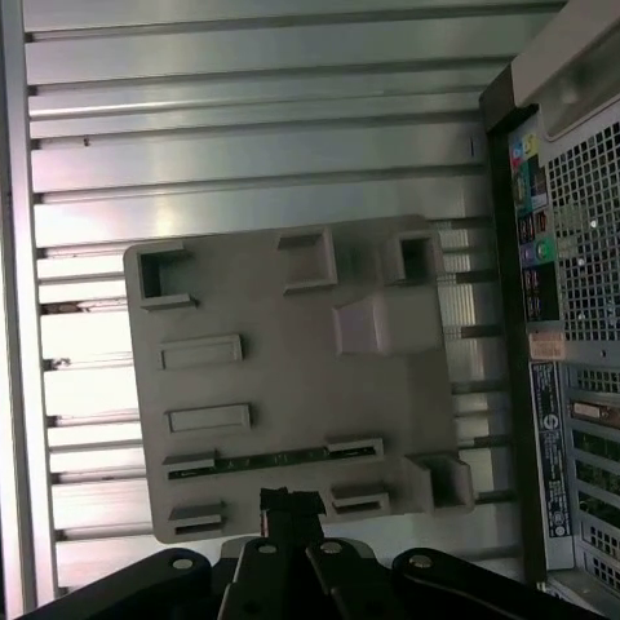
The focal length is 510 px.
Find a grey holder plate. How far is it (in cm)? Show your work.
Position in the image: (286, 376)
Edges: (138, 394), (446, 358)
Span in the image = √((446 − 138)² + (394 − 358)²) = 310 px
Physical span ≈ 21.6 cm
Depth = focal length × physical span / span in the image = 510 × 21.6 / 310 = 35.5 cm
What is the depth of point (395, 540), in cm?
36.0
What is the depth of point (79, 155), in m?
0.368
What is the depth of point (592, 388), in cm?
30.2
